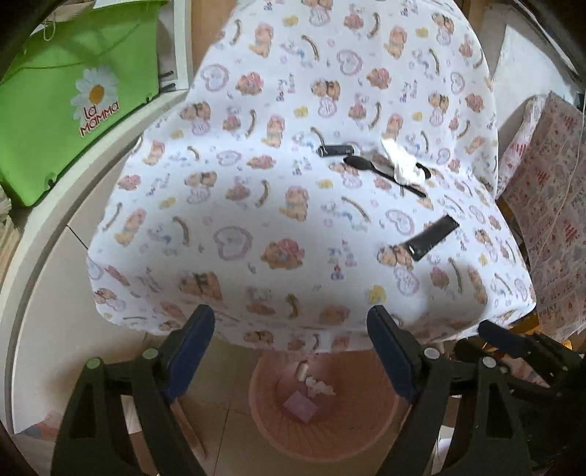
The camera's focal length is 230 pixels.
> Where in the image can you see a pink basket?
<366, 414>
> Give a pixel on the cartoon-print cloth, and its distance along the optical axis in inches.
<278, 205>, 8.3 inches
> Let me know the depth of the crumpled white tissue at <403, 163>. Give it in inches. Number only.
9.5
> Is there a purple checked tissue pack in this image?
No
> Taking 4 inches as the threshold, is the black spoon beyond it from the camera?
Yes
